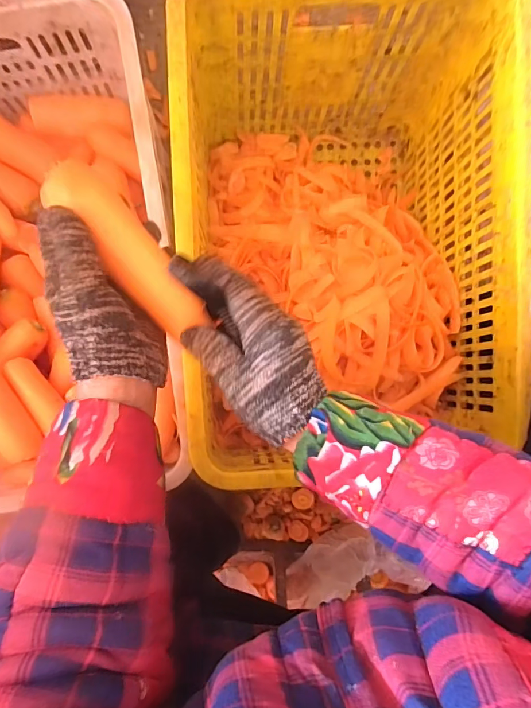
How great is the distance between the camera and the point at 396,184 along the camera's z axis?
2.484 feet

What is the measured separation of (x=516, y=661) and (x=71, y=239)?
31.0 centimetres

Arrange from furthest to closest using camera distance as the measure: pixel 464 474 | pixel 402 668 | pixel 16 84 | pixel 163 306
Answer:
pixel 16 84, pixel 163 306, pixel 464 474, pixel 402 668

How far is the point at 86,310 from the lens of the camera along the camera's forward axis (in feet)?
0.816

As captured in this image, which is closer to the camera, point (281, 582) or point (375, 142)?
point (281, 582)

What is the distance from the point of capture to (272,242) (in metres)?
0.592

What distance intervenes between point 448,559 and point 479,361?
33.7cm

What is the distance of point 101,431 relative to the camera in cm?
25.0

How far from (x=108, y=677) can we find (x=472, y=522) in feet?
0.740

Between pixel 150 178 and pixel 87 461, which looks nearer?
pixel 87 461

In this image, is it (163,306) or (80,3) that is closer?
(163,306)

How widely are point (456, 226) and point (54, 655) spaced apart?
617 millimetres

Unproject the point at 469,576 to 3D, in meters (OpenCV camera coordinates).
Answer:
(0.123, 0.136, 0.246)

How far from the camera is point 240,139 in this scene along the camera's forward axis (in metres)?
0.720

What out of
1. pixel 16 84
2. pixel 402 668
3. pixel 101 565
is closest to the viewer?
pixel 402 668

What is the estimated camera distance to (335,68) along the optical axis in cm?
60.1

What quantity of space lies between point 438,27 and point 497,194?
218 millimetres

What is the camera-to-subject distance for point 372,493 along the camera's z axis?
0.848 ft

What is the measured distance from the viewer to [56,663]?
0.667 feet

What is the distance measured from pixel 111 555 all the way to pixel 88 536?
0.060 feet

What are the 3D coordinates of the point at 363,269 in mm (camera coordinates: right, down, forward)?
(121, -100, 552)

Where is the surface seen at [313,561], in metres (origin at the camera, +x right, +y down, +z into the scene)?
(0.081, 0.360, 0.686)

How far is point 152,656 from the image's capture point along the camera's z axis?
0.233 metres
